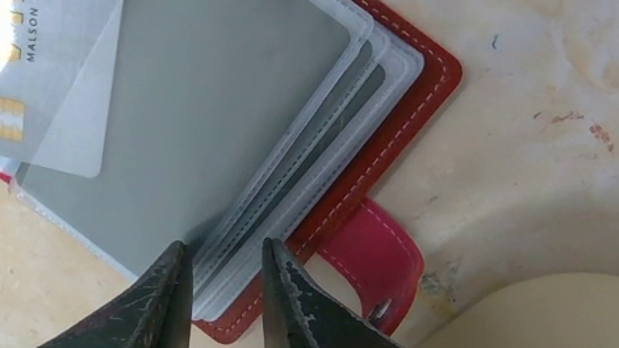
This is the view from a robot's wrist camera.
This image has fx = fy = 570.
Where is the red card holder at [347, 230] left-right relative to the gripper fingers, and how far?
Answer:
right by 3 cm
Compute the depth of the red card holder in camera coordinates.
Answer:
15 cm
